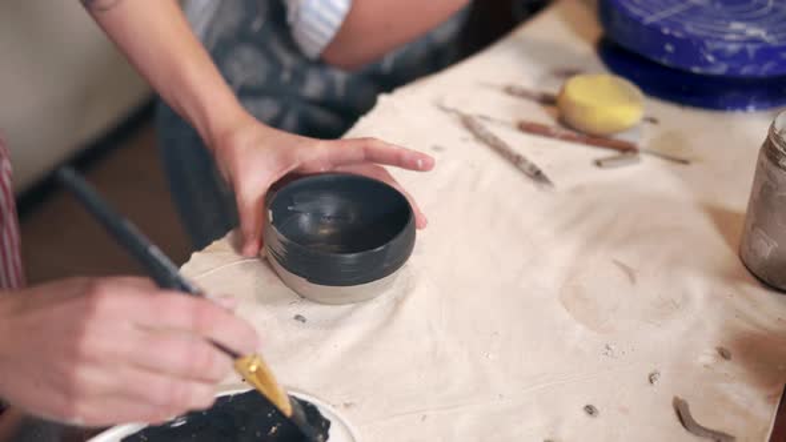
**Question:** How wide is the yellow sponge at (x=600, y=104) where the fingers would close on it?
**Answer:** 7.5 centimeters

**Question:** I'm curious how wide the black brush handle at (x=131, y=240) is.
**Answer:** 1.4 centimeters

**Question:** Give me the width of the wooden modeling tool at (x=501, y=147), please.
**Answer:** 1.1 centimeters

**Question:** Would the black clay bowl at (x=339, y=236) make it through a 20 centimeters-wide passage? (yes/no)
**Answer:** yes

